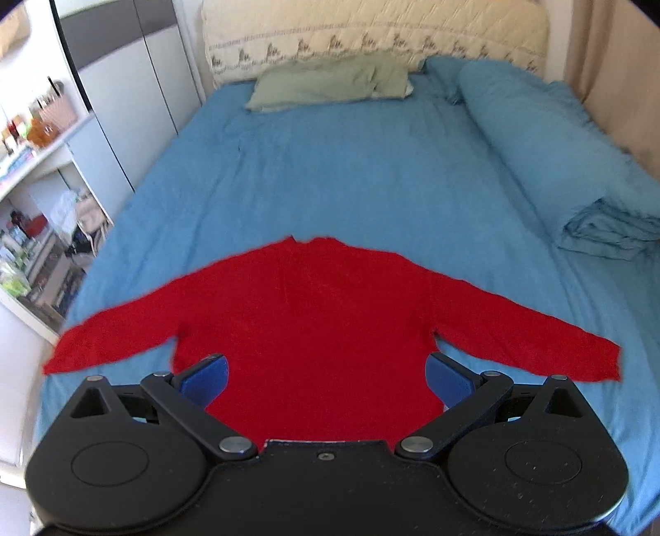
Question: Please tell me the depth of the blue bed sheet @ (330, 177) as seen from the camera. In centimetres, please. Answer in a sentence.
Answer: Seen from the camera, the blue bed sheet @ (330, 177) lies at a depth of 71.9 centimetres.

Question: Estimate the distance between the camera and the green pillow @ (330, 81). In centimetres, please. Tell me briefly.
Answer: The depth at the green pillow @ (330, 81) is 98.1 centimetres.

Question: Tell me the distance between the camera and pixel (412, 368). In centimetres, please. Tell me briefly.
Answer: The camera is separated from pixel (412, 368) by 42.5 centimetres.

Question: How far is the red long-sleeved sweater @ (314, 313) to the folded blue duvet @ (557, 165)? In centimetres, please. Answer in a sentence.
Answer: Going straight from the red long-sleeved sweater @ (314, 313) to the folded blue duvet @ (557, 165) covers 63.7 centimetres.

Question: distance camera the folded blue duvet @ (557, 165)
In centimetres, please. Answer in a sentence.
Answer: Looking through the camera, the folded blue duvet @ (557, 165) is about 51.8 centimetres away.

Question: Does the gap between the lens and pixel (225, 73) exceed 50 centimetres? Yes or no?
Answer: yes

Question: depth from camera for the red long-sleeved sweater @ (314, 313)
In centimetres, please. Answer in a sentence.
Answer: The z-distance from the camera to the red long-sleeved sweater @ (314, 313) is 48.3 centimetres.

Question: Range to pixel (552, 166)? In centimetres, please. Tell me briefly.
Answer: Measured from the camera, pixel (552, 166) is 52.5 centimetres away.

